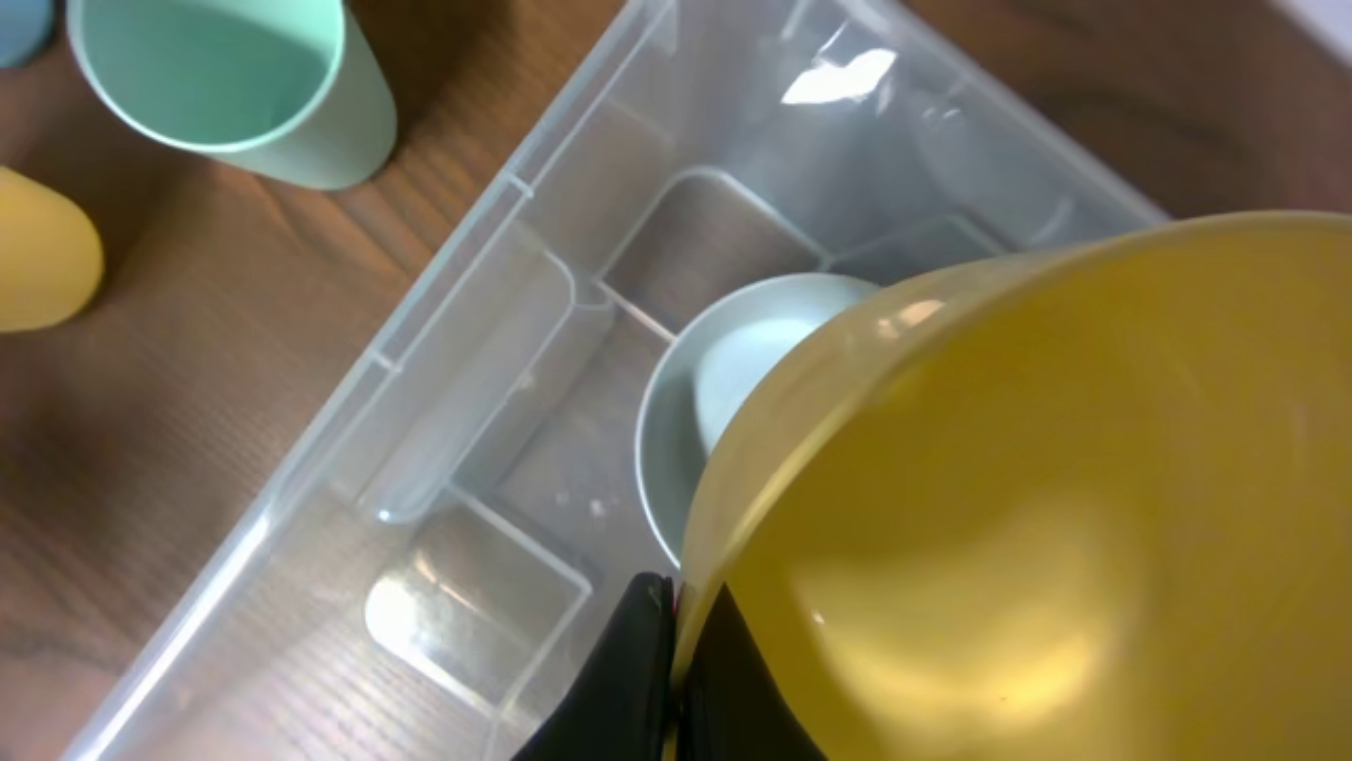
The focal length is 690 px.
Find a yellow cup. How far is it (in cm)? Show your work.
Position in the image: (49, 239)
Edges: (51, 191), (51, 324)
Apparent span = 324 - 191 = 133 px
Physical span ≈ 5.1 cm
Depth = focal length × physical span / apparent span = 690 × 5.1 / 133 = 26.5 cm
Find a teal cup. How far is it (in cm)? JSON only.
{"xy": [241, 77], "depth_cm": 25.1}
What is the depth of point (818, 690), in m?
0.13
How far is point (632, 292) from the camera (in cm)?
29.1
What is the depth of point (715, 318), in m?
0.25
